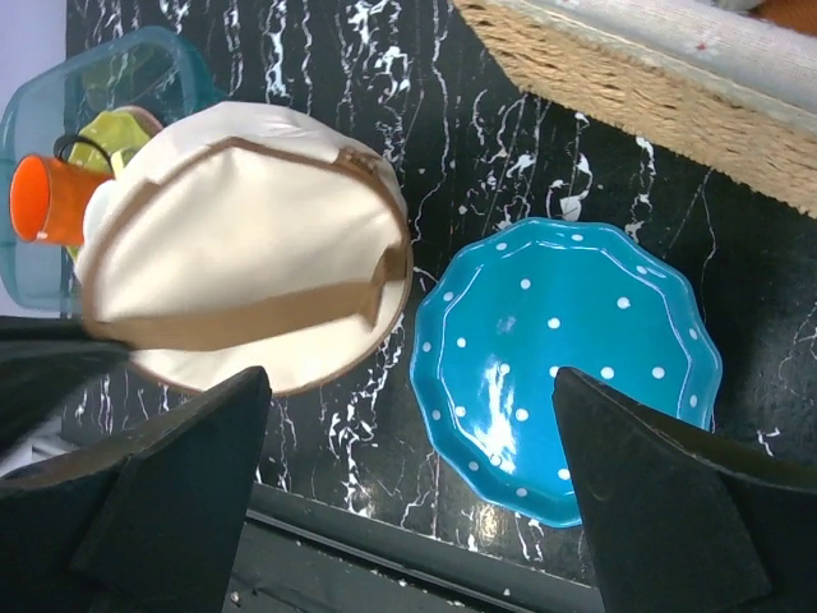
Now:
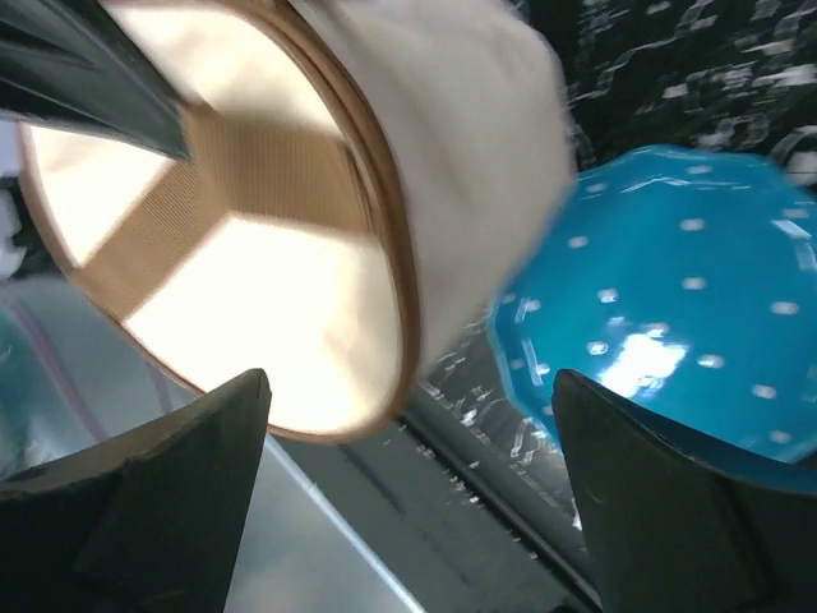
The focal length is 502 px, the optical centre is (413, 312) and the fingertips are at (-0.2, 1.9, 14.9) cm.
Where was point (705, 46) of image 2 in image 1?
[464, 173]
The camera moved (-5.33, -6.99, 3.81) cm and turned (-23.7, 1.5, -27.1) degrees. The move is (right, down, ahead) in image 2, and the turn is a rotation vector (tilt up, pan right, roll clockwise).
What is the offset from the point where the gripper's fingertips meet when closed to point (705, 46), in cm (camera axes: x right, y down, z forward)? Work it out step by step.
In image 1: (464, 173)
Lens distortion: small
Corrected for the turn = (464, 173) rotated by (23.7, -1.5, 27.1) degrees = (587, -37)
Disparity in x = 587 − 705 = -118 px
Pixels from centre = 587 − 413 = 174 px
Depth = (focal length × move right − pixels from centre × move ahead) / disparity = (502 × (-5.33) − 174 × 3.81) / (-118) = (-2675.66 − 662.94) / (-118) = -3338.6 / (-118) = 28.3 cm
Right of the camera ≈ 16.7 cm
Down from the camera ≈ -15.2 cm
Offset = (right, down, depth) − fingertips = (16.7, -15.2, 28.3) − (-0.2, 1.9, 14.9) = (16.9, -17.1, 13.4) cm
Would the fingertips close on that exact spot? no
